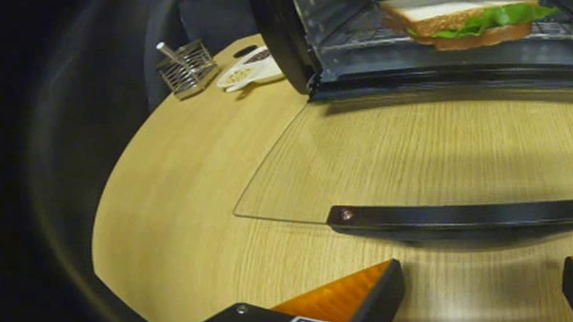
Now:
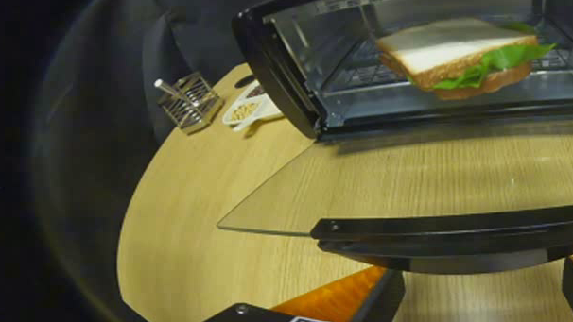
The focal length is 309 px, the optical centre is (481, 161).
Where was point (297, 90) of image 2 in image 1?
[297, 43]
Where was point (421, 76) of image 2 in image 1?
[421, 25]
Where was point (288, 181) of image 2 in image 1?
[276, 139]
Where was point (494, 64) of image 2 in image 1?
[495, 19]
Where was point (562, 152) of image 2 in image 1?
[558, 117]
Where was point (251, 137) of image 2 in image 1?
[243, 99]
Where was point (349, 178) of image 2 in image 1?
[338, 138]
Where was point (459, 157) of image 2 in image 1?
[453, 117]
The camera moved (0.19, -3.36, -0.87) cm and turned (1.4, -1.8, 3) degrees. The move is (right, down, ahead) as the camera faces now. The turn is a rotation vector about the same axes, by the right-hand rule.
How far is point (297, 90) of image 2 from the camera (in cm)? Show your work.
In image 1: (297, 43)
Lens distortion: too large to triangulate
Estimated depth ~ 23.3 cm
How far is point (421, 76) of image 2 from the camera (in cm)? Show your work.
In image 1: (421, 25)
Lens distortion: too large to triangulate
Estimated depth ~ 21.3 cm
